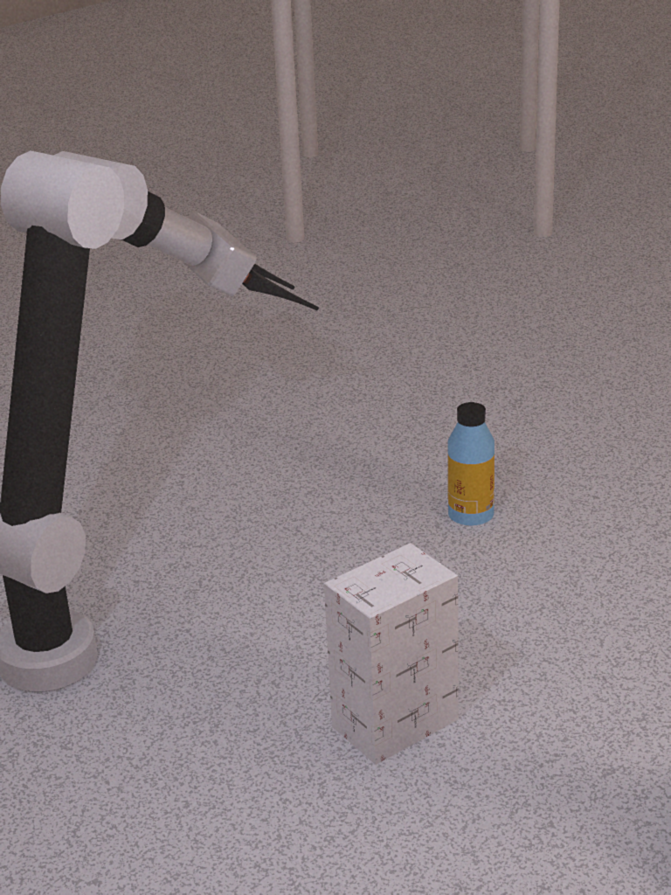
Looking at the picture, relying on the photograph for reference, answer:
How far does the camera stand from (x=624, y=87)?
2913mm

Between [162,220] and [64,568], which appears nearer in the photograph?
[64,568]

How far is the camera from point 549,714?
1363 millimetres

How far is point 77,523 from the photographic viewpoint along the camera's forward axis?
1.379 metres

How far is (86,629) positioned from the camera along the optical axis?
1.444 meters

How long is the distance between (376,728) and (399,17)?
8.055 feet

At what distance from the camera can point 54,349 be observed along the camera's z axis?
1318mm

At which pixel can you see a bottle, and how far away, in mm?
(471,467), 1595 mm

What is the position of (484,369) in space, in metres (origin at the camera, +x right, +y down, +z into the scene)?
(0.191, -0.100, 1.941)

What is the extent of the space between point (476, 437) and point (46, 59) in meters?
2.011

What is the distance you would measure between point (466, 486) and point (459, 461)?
0.030 meters

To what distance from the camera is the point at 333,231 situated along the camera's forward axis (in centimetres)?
235.9

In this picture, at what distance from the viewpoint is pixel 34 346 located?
4.320ft

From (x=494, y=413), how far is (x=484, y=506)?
0.243 m

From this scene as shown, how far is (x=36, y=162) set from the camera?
1.295 m

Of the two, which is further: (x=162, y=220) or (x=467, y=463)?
(x=467, y=463)

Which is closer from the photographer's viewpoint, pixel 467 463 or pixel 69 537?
pixel 69 537

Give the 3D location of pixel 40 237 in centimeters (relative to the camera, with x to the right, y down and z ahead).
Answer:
(-25.2, -18.0, 129.5)
